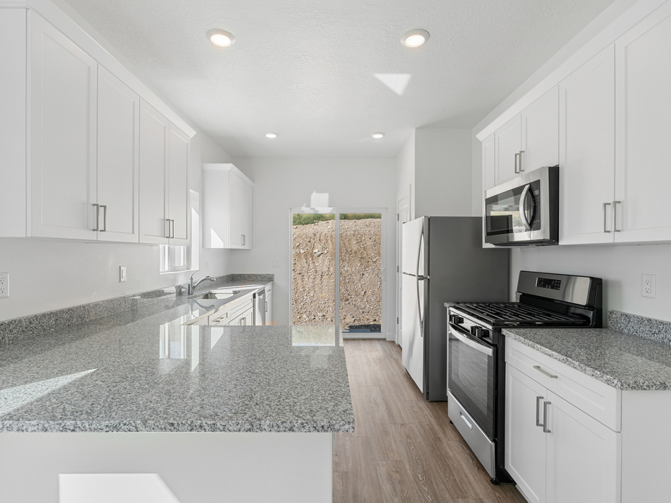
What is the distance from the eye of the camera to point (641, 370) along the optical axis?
1.33 m

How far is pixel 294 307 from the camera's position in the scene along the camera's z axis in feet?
17.5

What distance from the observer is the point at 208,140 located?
4311mm

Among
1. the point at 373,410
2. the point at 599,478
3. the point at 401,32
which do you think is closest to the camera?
the point at 599,478

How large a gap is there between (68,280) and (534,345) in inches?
95.9

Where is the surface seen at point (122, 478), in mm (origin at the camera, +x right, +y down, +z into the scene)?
(-553, 589, 957)

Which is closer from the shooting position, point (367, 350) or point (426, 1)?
point (426, 1)

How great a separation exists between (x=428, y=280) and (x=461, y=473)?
1433 mm

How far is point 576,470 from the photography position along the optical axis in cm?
145

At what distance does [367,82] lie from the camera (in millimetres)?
2909

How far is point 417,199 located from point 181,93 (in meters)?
2.48

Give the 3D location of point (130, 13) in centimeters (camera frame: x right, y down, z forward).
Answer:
(-115, -132, 205)

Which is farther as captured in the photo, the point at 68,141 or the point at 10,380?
the point at 68,141

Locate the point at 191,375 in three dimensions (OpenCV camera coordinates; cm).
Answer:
(-45, 39, 114)

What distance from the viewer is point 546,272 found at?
253 centimetres

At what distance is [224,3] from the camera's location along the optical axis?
6.46 feet

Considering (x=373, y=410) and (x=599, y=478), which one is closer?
(x=599, y=478)

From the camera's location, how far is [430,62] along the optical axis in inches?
102

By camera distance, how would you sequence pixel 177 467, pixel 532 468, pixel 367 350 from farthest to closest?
pixel 367 350 > pixel 532 468 > pixel 177 467

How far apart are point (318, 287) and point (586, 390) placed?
4.14m

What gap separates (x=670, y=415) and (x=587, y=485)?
1.31 feet

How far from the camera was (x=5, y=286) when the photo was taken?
64.5 inches

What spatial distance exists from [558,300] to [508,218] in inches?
23.1
